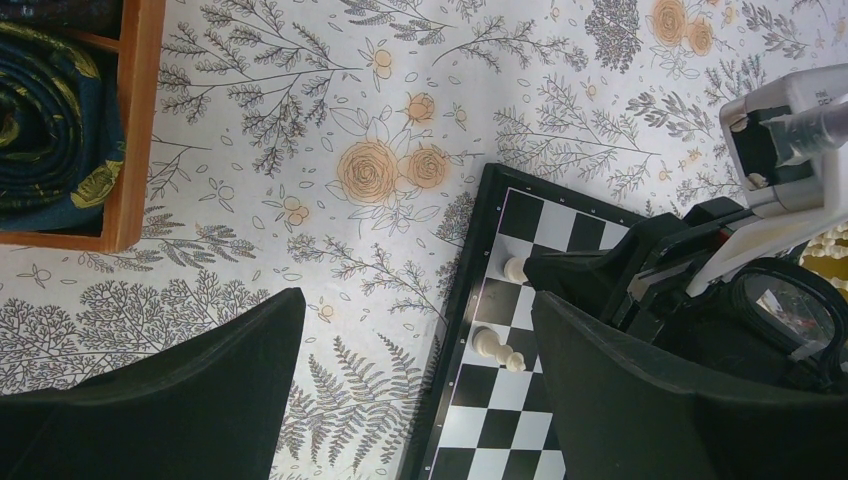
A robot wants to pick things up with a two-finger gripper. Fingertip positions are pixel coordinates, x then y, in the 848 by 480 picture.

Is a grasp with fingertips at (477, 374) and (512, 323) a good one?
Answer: Yes

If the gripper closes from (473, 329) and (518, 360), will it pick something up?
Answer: Yes

